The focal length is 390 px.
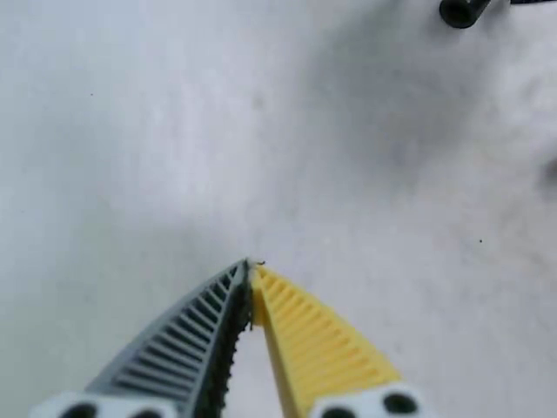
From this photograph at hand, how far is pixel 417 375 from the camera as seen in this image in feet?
0.51

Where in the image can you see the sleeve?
[460, 11]

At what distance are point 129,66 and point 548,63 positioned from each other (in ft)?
0.60

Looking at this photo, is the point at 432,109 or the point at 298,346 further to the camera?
the point at 432,109

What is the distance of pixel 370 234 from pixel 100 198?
0.390ft

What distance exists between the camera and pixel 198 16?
181mm

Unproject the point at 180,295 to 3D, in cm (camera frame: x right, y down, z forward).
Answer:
(-3.8, 3.9, 16.8)

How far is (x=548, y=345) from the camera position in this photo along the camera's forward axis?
0.15 meters

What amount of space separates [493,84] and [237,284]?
0.14 m

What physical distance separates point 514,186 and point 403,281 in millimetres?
59

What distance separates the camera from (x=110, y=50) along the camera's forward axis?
0.602ft

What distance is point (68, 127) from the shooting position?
0.18 m

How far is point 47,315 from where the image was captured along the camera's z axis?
173 mm

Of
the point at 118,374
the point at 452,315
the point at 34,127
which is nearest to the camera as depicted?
the point at 118,374

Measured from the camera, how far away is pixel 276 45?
0.579 feet

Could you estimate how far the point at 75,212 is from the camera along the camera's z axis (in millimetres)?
177

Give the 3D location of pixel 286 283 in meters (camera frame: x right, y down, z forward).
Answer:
(0.005, 0.025, 0.123)

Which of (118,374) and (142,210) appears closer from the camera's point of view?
(118,374)
